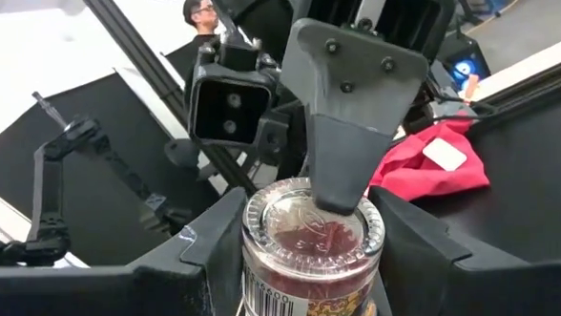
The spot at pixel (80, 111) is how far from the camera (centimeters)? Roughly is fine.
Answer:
~239 centimeters
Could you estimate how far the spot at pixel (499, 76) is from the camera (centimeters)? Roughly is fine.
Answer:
~59 centimeters
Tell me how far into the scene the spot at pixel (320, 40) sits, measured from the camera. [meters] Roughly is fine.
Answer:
~0.12 meters
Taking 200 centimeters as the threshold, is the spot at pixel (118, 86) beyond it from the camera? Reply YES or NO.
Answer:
YES
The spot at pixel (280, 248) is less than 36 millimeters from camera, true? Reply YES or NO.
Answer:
NO
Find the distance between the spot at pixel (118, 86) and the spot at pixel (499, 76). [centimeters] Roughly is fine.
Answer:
~305 centimeters
